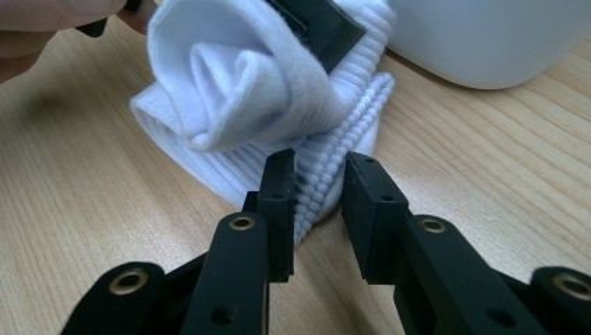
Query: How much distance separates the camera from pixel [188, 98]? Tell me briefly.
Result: Depth: 0.075 metres.
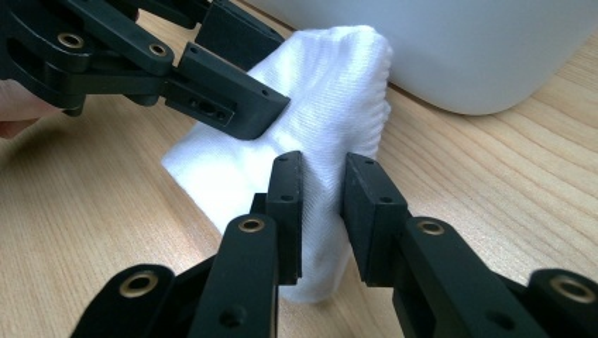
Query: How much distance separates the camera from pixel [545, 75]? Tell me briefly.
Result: Depth: 0.122 metres.
